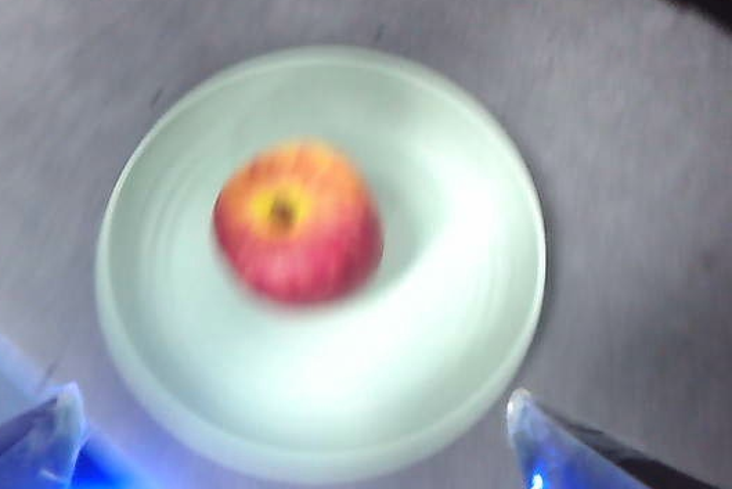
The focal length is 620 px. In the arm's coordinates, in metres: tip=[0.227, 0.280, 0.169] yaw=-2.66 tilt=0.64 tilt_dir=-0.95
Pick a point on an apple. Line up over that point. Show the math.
Apple: pixel (296, 225)
Where the gripper would land: (330, 431)
Gap right in the picture ≈ -0.009 m
Gap up in the picture ≈ 0.075 m
Picture right, in the arm's axes = (cos(yaw), sin(yaw)) = (cos(-2.66), sin(-2.66)) = (-0.886, -0.463)
Picture up, in the arm's axes = (-sin(yaw), cos(yaw)) = (0.463, -0.886)
Move = gap right × picture right + gap up × picture up = -0.009 × (-0.886, -0.463) + 0.075 × (0.463, -0.886) = (0.043, -0.062) m
New position = tip + move = (0.227, 0.280) + (0.043, -0.062) = (0.270, 0.218) m
Distance to move = √(0.043² + (-0.062)²) = 0.075 m
Lined up already (within 0.02 m)? 0.075 ≥ 0.02, so no
